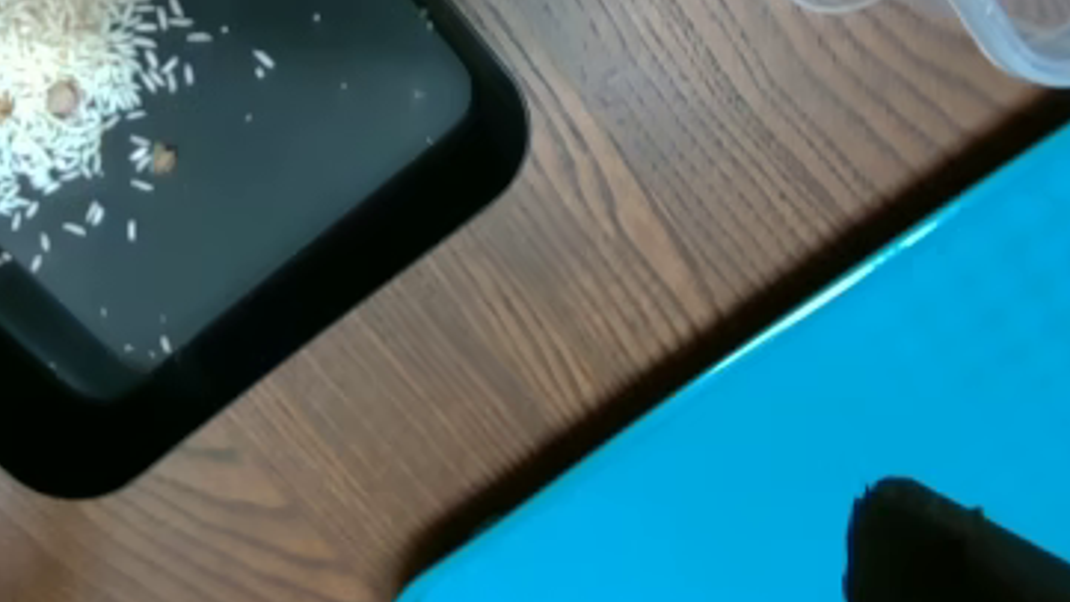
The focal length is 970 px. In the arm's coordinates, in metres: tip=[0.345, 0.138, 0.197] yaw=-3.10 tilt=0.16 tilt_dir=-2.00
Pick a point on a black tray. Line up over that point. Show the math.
Black tray: pixel (348, 155)
Going straight down, the gripper lands at: (345, 78)
Error right in the image ≈ 0.001 m
Error up in the image ≈ -0.024 m
Image right, in the arm's axes = (cos(yaw), sin(yaw)) = (cos(-3.10), sin(-3.10)) = (-0.999, -0.042)
Image up, in the arm's axes = (-sin(yaw), cos(yaw)) = (0.042, -0.999)
Move = error right * image right + error up * image up = 0.001 * (-0.999, -0.042) + (-0.024) * (0.042, -0.999) = (-0.002, 0.024) m
Target = tip + move = (0.345, 0.138) + (-0.002, 0.024) = (0.343, 0.162) m
Length of the move = sqrt((-0.002)^2 + 0.024^2) = 0.024 m
Lined up before the move (within 0.02 m)? 0.024 >= 0.02, so no
